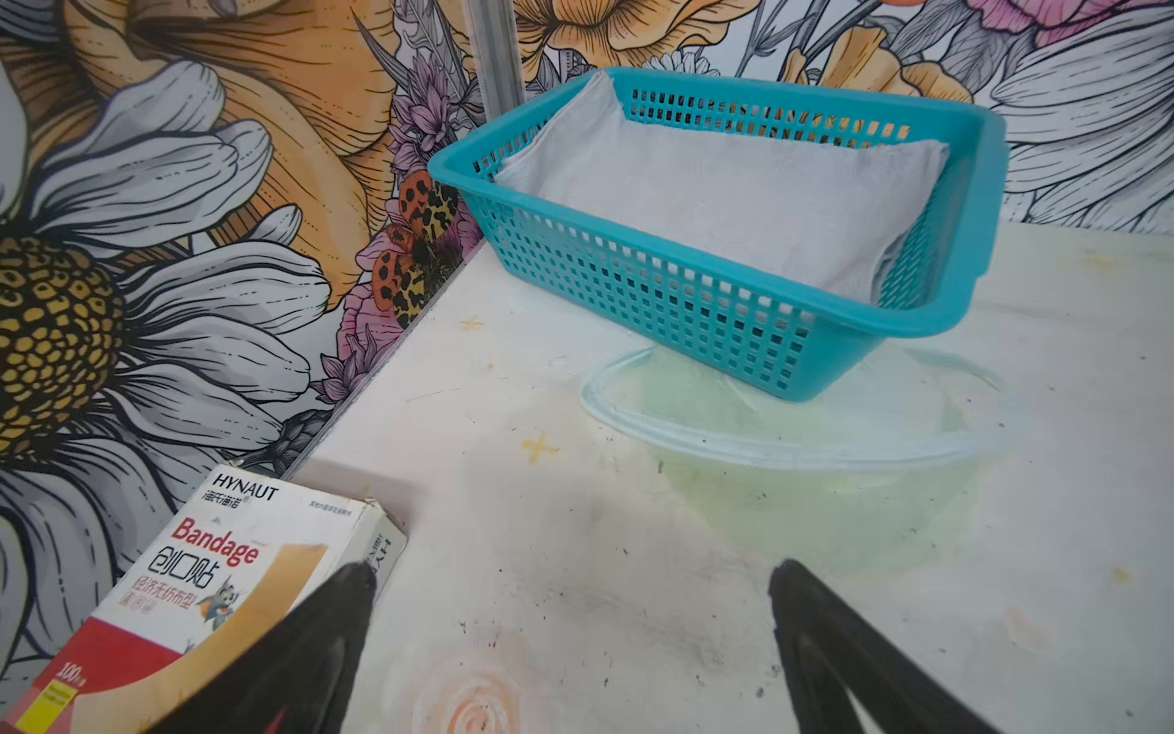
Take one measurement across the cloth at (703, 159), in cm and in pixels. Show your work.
Physical size ≈ 30.2 cm
Edge pixels: (557, 113), (911, 225)
Size in pixels = √((911 − 557)² + (225 − 113)²) = 371 px
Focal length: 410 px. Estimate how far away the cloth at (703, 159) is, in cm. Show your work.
Distance from the camera = focal length × physical size / size in pixels = 410 × 30.2 / 371 = 33.4 cm
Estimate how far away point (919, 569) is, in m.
0.205
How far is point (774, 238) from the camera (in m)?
0.318
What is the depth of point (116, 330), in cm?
22.2
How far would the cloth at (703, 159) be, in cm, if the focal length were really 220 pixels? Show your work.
Distance from the camera = focal length × physical size / size in pixels = 220 × 30.2 / 371 = 17.9 cm
